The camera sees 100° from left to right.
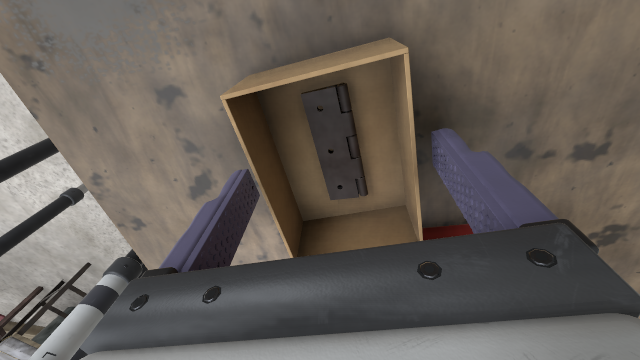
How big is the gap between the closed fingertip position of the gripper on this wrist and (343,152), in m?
0.02

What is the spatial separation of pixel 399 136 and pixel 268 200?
84 millimetres

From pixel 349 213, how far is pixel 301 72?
0.372ft

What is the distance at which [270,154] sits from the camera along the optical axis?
0.529 ft

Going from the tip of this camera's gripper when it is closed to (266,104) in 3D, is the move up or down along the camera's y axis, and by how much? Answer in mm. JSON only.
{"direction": "up", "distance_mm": 37}

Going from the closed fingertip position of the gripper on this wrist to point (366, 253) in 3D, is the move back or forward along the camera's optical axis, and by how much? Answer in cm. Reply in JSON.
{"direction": "back", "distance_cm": 8.8}

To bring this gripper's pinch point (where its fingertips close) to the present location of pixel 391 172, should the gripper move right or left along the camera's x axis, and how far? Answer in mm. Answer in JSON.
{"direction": "right", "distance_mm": 37}

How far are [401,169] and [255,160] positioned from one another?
3.73 inches

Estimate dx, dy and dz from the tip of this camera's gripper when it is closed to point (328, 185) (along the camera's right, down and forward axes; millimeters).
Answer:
(-4, 11, 31)

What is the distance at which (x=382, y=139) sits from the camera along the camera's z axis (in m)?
0.17

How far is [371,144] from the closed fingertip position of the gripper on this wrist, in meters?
0.03

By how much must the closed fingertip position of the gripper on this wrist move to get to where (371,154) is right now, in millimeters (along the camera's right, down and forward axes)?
(23, -9, 21)

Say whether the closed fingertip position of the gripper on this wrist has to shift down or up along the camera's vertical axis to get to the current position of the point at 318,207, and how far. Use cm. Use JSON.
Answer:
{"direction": "down", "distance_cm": 2.8}

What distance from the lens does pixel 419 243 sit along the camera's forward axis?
63 mm

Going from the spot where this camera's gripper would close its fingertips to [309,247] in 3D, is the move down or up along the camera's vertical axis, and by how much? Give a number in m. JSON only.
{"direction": "down", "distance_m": 0.053}

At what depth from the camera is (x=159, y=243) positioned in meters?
0.23

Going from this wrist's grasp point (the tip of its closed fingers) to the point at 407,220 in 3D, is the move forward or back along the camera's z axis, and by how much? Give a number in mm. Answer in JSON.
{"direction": "forward", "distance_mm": 26}

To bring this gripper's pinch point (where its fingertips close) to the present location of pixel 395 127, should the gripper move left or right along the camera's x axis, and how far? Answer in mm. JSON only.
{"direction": "right", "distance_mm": 35}

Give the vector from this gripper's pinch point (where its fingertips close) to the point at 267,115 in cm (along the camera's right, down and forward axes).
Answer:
(-4.2, -3.1, 1.1)

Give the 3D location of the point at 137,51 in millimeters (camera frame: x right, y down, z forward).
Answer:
(-102, -72, 152)
